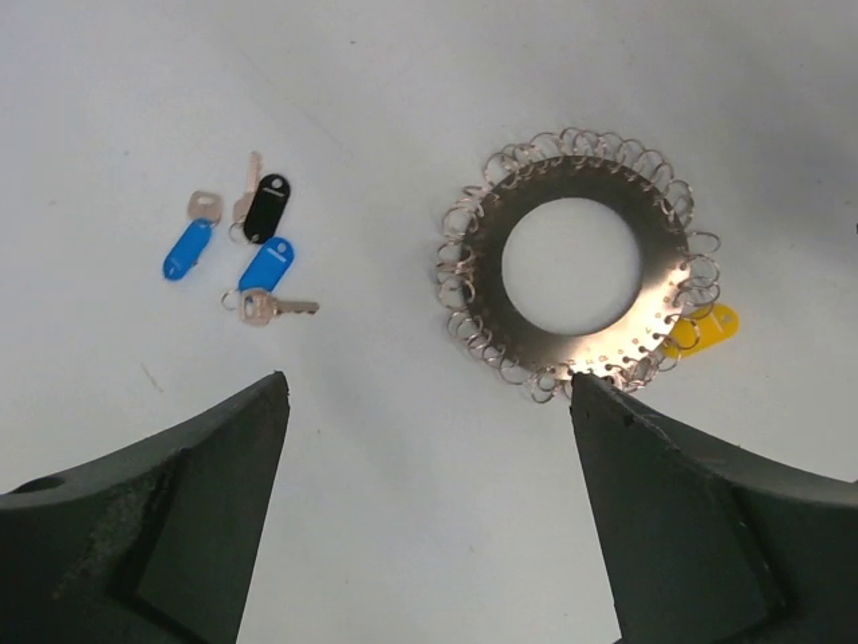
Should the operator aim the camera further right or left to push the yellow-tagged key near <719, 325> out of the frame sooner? left
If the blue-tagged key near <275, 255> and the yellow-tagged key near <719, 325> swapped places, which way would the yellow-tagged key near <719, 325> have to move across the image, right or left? left
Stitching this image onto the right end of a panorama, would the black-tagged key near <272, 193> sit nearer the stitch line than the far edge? yes
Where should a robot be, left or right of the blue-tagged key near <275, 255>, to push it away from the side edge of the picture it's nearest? left
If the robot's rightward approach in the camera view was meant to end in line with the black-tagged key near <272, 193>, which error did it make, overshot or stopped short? overshot
